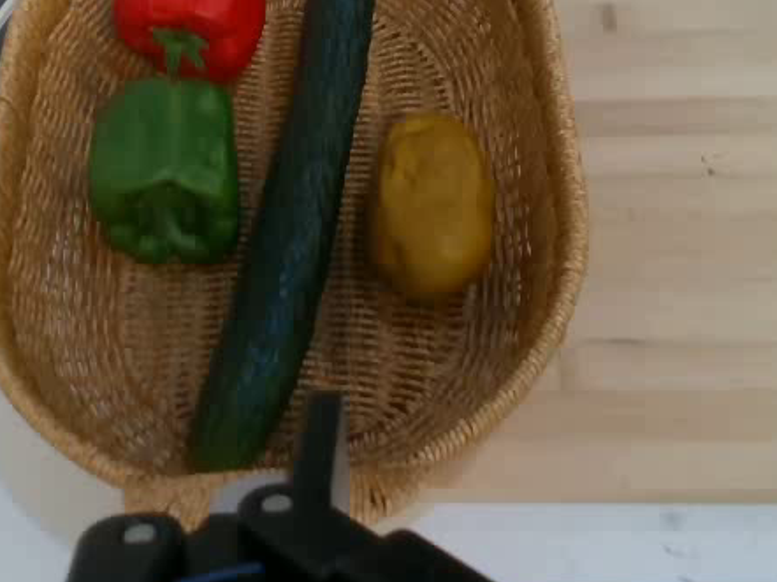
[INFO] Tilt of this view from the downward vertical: 29 degrees
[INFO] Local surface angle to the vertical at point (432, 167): 87 degrees
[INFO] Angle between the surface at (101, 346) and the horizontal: 27 degrees
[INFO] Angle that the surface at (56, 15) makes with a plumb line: 14 degrees
